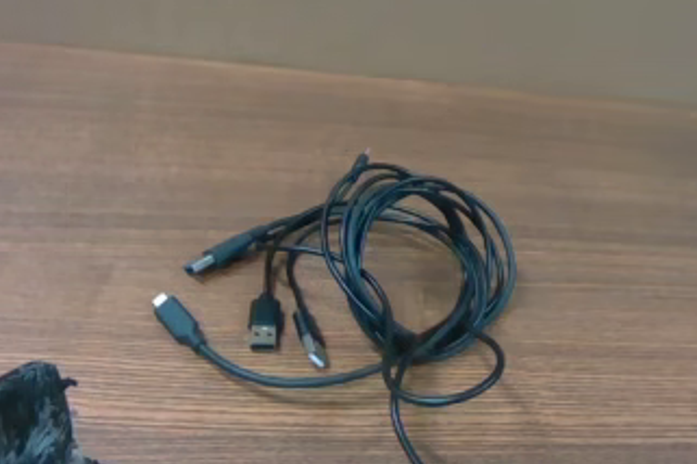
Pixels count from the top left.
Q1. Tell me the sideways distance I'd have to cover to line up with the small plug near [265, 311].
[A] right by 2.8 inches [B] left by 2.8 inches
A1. B

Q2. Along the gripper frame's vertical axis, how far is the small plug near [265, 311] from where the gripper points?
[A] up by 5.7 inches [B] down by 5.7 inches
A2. B

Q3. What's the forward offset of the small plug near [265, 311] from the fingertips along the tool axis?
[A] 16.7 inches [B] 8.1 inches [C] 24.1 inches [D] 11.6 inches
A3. B

